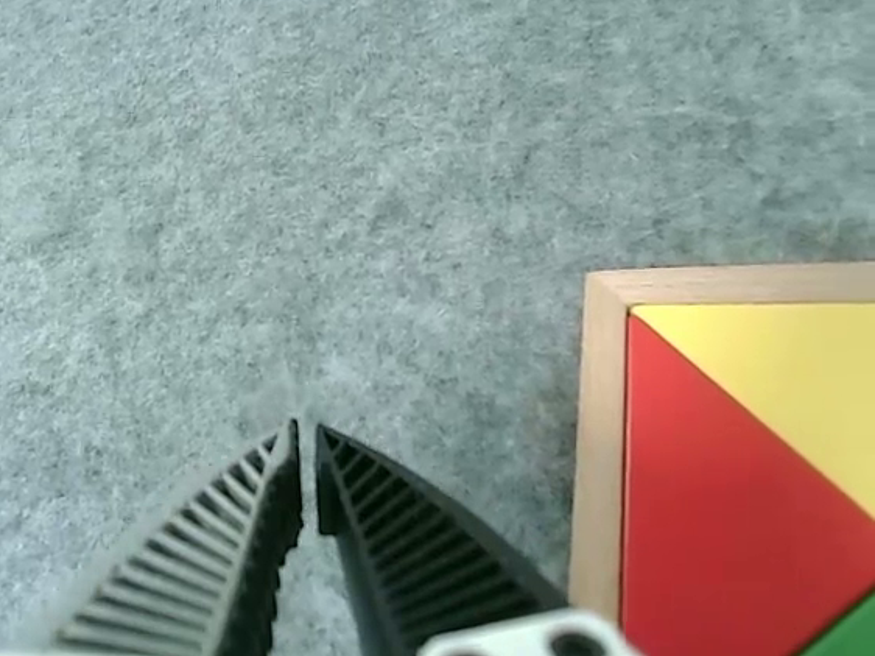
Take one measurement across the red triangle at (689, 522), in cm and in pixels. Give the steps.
True span ≈ 4.0 cm
Endpoints: (623, 600), (769, 430)
Apparent span = √((769 − 623)² + (600 − 430)²) = 224 px
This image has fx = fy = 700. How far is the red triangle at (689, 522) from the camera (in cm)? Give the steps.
Depth = focal length × true span ÷ apparent span = 700 × 4.0 ÷ 224 = 12.5 cm
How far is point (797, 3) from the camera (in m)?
0.169
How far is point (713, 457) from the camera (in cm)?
12.7
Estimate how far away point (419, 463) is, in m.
0.158
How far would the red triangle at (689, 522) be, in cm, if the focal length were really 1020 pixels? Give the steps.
Depth = focal length × true span ÷ apparent span = 1020 × 4.0 ÷ 224 = 18.2 cm
